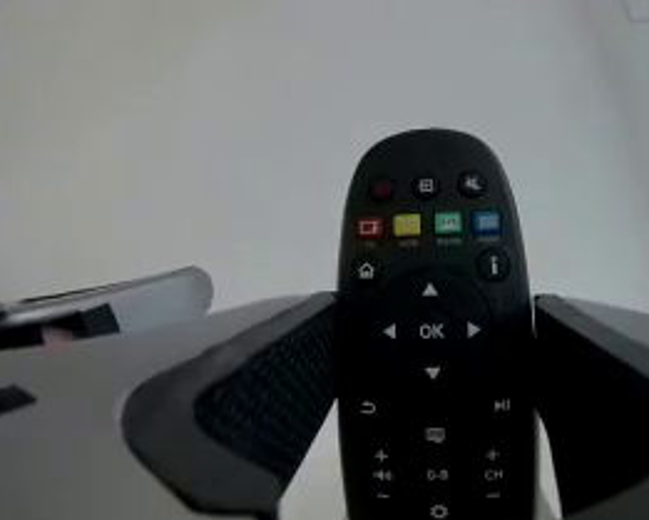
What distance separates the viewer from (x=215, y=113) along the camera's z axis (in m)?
0.672

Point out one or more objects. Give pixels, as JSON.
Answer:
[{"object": "black remote control", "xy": [431, 366]}]

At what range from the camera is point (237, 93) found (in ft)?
2.148

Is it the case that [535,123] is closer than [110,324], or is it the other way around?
[110,324]

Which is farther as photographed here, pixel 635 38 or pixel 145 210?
pixel 145 210

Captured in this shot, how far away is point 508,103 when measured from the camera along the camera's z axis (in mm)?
511

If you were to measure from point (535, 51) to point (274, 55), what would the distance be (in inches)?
18.66

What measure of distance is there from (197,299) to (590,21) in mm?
700

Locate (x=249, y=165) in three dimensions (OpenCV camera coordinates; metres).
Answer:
(-0.133, -0.156, 0.657)

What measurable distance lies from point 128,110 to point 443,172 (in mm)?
819

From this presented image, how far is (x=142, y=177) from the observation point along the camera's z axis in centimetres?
73.2

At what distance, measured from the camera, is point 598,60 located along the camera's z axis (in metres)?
0.451

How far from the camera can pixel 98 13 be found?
0.766 metres

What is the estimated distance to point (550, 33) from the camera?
47.0cm

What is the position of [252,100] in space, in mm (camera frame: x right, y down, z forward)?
(-140, -273, 647)

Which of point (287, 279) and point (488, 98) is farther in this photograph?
point (287, 279)

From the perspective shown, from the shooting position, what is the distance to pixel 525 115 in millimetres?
505

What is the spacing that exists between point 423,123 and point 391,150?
49.7 cm
